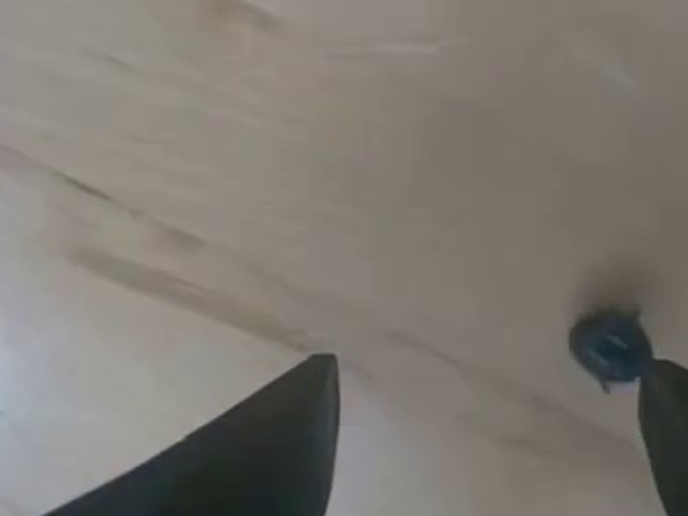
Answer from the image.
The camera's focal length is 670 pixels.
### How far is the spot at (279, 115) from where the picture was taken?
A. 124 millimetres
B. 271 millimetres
A

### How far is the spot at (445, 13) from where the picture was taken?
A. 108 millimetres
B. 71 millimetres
A

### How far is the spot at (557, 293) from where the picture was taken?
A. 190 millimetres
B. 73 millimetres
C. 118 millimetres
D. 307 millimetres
C

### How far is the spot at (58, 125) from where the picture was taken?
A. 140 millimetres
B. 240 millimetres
A

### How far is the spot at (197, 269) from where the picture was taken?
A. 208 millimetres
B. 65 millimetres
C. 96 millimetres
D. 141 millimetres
D

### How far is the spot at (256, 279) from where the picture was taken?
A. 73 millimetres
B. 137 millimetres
B

